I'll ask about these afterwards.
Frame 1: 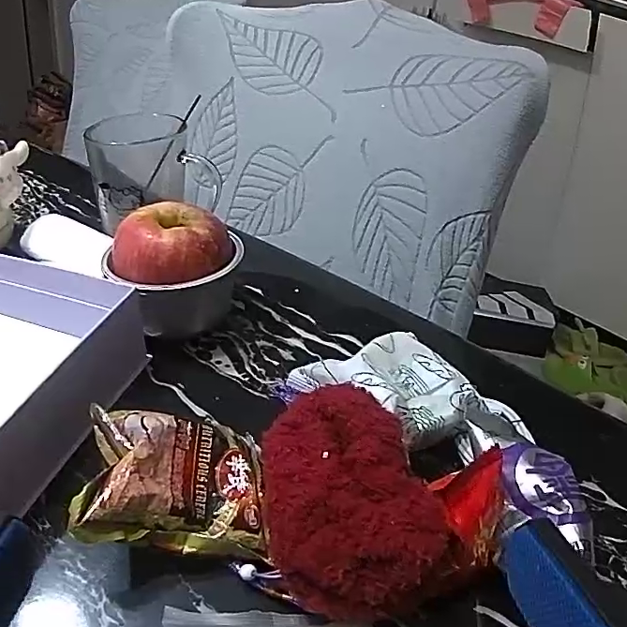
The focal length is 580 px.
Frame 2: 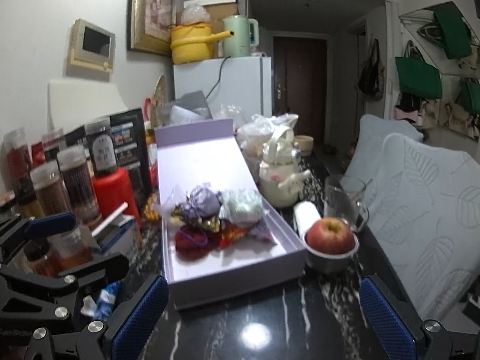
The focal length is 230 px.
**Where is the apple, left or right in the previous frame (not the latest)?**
left

